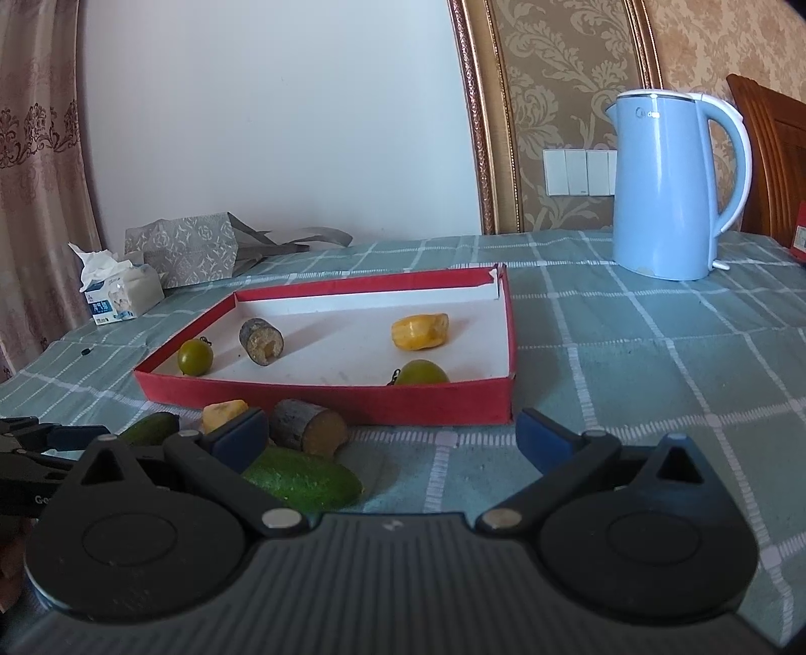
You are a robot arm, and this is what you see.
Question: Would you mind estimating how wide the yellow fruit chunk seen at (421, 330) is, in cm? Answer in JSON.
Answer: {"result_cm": 2.8}

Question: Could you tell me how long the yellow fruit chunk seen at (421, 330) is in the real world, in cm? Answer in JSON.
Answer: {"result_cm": 4.6}

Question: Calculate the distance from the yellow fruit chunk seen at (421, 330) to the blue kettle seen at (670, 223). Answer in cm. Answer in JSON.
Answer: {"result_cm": 33.5}

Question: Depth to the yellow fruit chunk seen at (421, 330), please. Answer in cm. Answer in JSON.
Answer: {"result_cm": 29.7}

